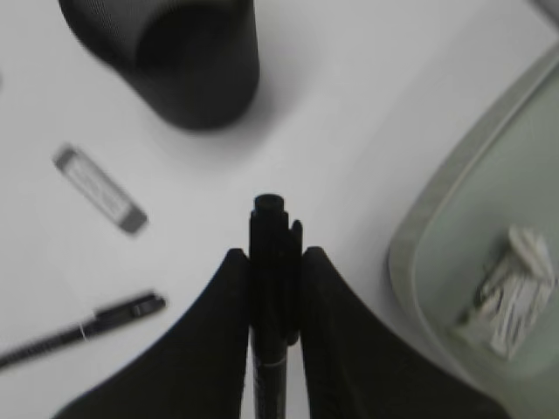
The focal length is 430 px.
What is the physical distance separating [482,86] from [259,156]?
138mm

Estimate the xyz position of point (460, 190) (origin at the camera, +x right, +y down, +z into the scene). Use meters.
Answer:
(0.102, -0.001, 0.244)

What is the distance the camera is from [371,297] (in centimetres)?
25.8

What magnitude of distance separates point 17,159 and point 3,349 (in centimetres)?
11.3

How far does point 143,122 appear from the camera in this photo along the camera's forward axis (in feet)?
0.836

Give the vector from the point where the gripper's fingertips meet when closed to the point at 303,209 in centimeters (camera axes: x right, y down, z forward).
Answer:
(1.5, -1.6, 13.6)

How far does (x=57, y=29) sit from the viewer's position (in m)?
0.251

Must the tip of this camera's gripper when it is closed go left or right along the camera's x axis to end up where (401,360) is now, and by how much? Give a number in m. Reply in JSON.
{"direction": "right", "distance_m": 0.020}

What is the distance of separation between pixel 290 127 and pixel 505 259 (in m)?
0.144

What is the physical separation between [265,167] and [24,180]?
0.142 metres

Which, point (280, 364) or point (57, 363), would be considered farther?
point (57, 363)

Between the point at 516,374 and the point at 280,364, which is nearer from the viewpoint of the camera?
the point at 280,364

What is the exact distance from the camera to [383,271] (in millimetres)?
258

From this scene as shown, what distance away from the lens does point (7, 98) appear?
0.253 meters

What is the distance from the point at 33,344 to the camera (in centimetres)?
24.7

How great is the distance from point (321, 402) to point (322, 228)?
174 mm

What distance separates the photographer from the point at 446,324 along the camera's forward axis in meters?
0.249

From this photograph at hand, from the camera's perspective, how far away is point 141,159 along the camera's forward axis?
25.6 cm

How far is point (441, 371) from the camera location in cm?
6.7

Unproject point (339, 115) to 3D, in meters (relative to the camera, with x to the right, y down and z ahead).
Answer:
(0.035, -0.046, 0.255)

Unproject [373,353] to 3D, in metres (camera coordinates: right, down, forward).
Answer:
(0.015, 0.027, 0.072)

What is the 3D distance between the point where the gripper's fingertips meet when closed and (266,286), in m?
0.011

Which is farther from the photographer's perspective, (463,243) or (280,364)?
(463,243)

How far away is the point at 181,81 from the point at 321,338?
0.129 m

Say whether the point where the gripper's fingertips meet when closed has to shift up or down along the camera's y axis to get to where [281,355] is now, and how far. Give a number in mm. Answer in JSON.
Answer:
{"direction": "down", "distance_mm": 20}
